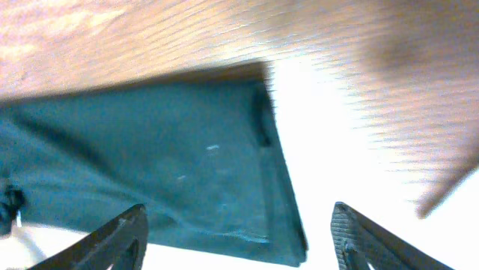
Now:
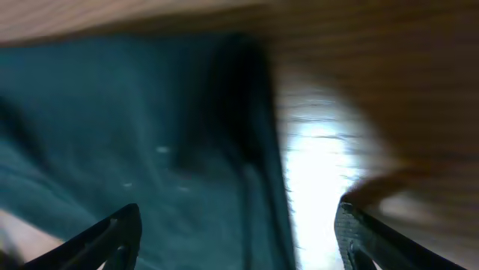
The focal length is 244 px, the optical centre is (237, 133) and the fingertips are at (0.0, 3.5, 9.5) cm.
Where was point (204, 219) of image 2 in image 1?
[239, 187]
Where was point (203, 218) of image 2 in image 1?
[238, 187]
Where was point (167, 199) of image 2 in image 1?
[213, 179]
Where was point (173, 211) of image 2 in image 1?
[217, 187]
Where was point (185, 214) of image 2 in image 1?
[226, 187]
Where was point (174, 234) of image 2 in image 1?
[219, 202]
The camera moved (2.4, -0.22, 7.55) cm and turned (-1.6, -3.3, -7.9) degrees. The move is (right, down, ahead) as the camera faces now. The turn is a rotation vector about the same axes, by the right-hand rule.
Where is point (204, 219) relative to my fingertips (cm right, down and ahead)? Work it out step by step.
Match in image 1: (239, 187)
Lens distortion: small
With the camera's turn undone = (239, 187) rotated by (1.6, 3.3, 7.9) degrees = (246, 181)
Shift in x = 246 - 204 = 42 px
Pixels from centre = 246 - 237 = 9 px
Depth = (focal length * move right - pixels from centre * move ahead) / shift = (244 * 2.4 - 9 * 7.55) / 42 = (585.6 - 67.95) / 42 = 517.65 / 42 = 12.3 cm
Right of the camera = (x - centre x) * depth / focal length = (204 - 237) * 12.3 / 244 = -1.7 cm
Down from the camera = (y - centre y) * depth / focal length = (219 - 133) * 12.3 / 244 = 4.3 cm
From the fingertips = (right, down, depth) - fingertips = (-1.7, 4.3, 12.3) - (0.0, 3.5, 9.5) = (-1.7, 0.8, 2.8) cm
Between the fingers? no
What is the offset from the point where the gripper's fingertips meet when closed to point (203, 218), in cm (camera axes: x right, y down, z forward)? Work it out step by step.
Match in image 1: (238, 187)
Lens distortion: small
With the camera's turn undone = (238, 187) rotated by (1.6, 3.3, 7.9) degrees = (245, 181)
Shift in x = 245 - 203 = 42 px
Pixels from centre = 245 - 237 = 8 px
Depth = (focal length * move right - pixels from centre * move ahead) / shift = (244 * 2.4 - 8 * 7.55) / 42 = (585.6 - 60.4) / 42 = 525.2 / 42 = 12.5 cm
Right of the camera = (x - centre x) * depth / focal length = (203 - 237) * 12.5 / 244 = -1.7 cm
Down from the camera = (y - centre y) * depth / focal length = (218 - 133) * 12.5 / 244 = 4.4 cm
From the fingertips = (right, down, depth) - fingertips = (-1.7, 4.4, 12.5) - (0.0, 3.5, 9.5) = (-1.7, 0.9, 3.0) cm
Between the fingers? no
